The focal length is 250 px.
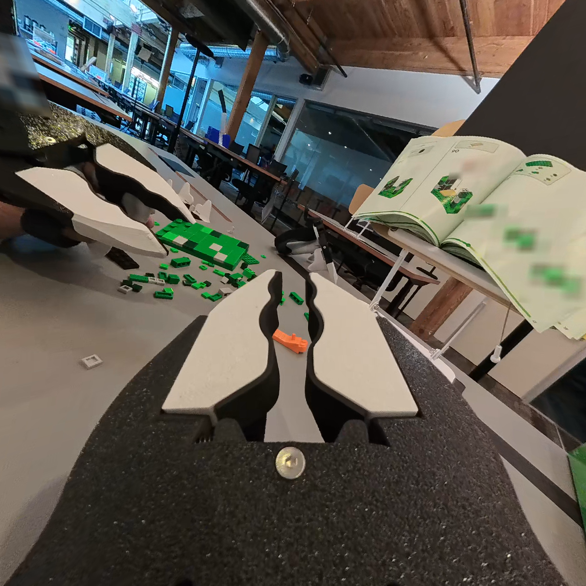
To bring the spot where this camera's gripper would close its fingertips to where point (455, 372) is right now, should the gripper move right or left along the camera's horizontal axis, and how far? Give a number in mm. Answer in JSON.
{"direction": "right", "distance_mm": 304}

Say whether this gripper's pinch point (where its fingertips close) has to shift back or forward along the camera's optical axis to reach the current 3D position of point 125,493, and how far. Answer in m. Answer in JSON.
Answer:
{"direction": "back", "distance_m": 0.098}

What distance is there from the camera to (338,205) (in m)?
4.80

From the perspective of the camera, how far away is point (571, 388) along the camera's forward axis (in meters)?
2.64

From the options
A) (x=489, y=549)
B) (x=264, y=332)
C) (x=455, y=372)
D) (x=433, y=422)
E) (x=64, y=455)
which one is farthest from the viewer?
(x=455, y=372)

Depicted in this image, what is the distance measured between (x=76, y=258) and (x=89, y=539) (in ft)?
0.91

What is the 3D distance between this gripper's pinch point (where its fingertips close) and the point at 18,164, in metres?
0.19

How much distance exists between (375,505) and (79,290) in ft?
0.84

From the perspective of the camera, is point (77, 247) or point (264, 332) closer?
point (264, 332)

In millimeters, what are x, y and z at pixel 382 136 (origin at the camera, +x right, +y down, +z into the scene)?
(1521, -2660, 4189)

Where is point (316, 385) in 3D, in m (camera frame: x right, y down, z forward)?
(0.007, 0.026, 0.070)

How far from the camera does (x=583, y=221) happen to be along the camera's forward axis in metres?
0.29

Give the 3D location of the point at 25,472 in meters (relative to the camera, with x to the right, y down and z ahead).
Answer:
(-0.116, 0.078, 0.106)

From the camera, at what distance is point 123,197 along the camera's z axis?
0.21 m

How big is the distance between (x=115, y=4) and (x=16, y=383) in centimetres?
816.2

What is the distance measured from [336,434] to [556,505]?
0.27 meters

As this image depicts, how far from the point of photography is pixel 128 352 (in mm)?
178

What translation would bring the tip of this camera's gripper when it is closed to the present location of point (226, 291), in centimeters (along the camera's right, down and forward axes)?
(-8.2, 0.7, 15.8)

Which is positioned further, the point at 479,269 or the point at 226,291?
the point at 479,269

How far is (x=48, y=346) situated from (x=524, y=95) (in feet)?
2.12

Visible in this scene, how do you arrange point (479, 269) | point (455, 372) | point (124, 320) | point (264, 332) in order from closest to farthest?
1. point (264, 332)
2. point (124, 320)
3. point (479, 269)
4. point (455, 372)

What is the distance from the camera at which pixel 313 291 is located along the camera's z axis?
11.0 centimetres

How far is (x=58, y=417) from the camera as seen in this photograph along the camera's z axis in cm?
12.8

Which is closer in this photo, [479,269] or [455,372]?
[479,269]

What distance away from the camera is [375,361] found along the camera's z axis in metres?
0.08

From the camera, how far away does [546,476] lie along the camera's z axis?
29.7 centimetres

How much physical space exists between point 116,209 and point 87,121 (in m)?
0.09
